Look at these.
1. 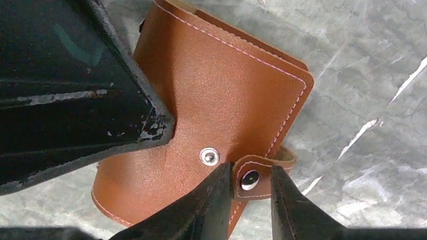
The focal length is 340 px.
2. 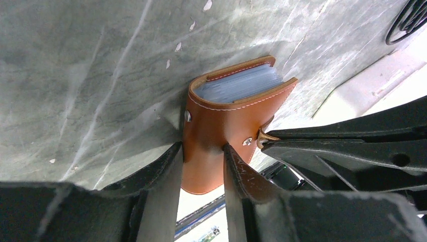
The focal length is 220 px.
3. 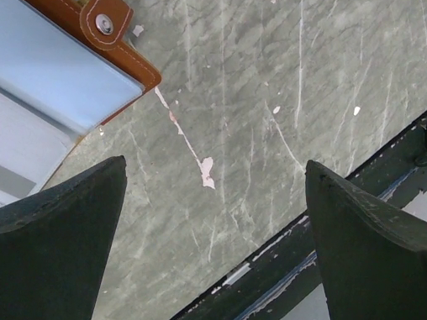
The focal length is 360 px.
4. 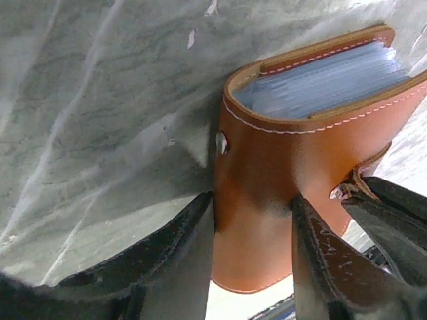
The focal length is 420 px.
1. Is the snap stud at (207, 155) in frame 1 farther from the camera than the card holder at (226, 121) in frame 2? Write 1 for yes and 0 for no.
1
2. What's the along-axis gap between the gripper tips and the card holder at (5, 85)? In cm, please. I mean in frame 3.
6.4 cm
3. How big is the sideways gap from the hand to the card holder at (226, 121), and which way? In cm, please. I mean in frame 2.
1.4 cm right
